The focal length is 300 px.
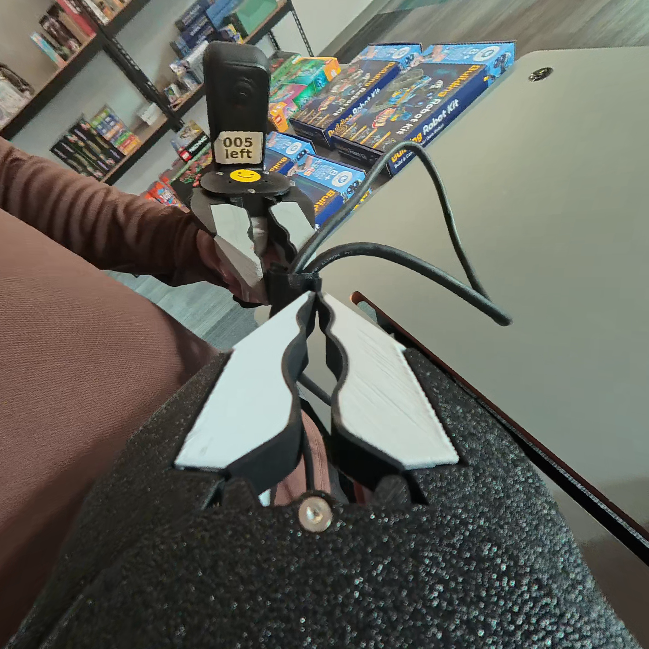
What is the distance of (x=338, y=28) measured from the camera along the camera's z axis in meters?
2.932

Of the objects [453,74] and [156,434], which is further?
[453,74]

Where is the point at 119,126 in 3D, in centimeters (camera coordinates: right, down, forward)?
(-148.8, -142.5, 210.1)

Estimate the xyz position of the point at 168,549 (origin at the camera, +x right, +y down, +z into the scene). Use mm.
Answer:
(-25, 36, 46)

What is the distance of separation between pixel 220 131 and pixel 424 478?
26.6 cm

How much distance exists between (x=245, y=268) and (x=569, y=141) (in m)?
0.551

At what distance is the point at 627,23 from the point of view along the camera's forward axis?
145.8 centimetres

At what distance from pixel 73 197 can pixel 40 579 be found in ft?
1.091

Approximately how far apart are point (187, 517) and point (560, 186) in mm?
565

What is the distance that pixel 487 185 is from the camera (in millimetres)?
486

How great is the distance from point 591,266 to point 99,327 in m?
0.505

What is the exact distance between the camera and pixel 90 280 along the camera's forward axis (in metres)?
0.219

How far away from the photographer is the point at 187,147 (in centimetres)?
115.6

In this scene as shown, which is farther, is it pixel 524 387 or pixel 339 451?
pixel 524 387

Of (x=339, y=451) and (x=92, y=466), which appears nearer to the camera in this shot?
(x=339, y=451)

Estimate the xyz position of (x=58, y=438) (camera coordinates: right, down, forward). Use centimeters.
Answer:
(-14.1, 6.0, 15.2)

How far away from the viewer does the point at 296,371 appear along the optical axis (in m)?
0.104

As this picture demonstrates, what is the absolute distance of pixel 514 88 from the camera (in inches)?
22.16

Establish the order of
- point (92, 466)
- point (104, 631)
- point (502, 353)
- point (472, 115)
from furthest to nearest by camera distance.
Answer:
1. point (472, 115)
2. point (502, 353)
3. point (92, 466)
4. point (104, 631)

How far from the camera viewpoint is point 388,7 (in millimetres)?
2925

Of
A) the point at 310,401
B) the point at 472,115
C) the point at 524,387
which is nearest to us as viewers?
the point at 524,387

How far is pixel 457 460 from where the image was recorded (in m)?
0.066

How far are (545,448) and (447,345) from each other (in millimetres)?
147
